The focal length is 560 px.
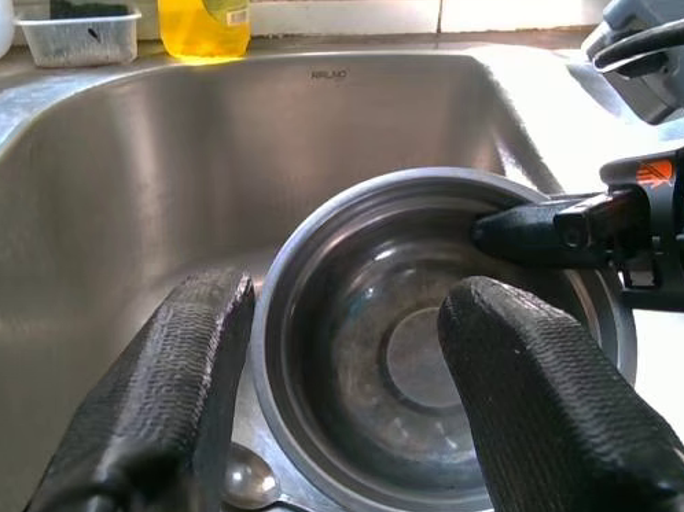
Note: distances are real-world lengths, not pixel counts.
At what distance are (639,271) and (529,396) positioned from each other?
16.5cm

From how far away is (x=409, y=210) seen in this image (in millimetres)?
244

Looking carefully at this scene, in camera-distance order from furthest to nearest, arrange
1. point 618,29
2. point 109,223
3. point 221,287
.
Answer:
point 109,223, point 618,29, point 221,287

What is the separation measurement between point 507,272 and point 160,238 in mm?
267

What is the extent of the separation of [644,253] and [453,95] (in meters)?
0.295

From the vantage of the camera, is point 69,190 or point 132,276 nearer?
point 69,190

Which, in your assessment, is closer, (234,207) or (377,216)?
(377,216)

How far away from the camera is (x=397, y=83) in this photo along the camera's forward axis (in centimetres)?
46.8

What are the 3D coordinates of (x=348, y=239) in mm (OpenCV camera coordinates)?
(2, -7, 242)

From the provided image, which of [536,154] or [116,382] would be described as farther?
[536,154]

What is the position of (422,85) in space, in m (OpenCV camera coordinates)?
(0.068, -0.145, 0.472)

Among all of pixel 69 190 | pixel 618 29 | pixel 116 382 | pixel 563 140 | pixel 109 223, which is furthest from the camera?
pixel 563 140

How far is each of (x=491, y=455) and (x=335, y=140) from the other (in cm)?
41.3

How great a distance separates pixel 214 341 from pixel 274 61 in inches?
15.94

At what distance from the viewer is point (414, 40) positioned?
19.49 inches

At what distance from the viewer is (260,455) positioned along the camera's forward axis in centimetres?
34.2

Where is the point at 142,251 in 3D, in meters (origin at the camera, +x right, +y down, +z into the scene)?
(-0.145, -0.003, 0.399)

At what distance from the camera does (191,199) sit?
0.429 m

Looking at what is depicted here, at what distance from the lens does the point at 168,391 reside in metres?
0.062

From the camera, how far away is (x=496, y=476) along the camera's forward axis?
0.080m

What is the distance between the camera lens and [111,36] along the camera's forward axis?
38.6cm

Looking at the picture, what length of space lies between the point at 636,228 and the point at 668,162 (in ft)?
0.091

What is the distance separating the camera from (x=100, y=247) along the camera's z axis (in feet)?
1.158
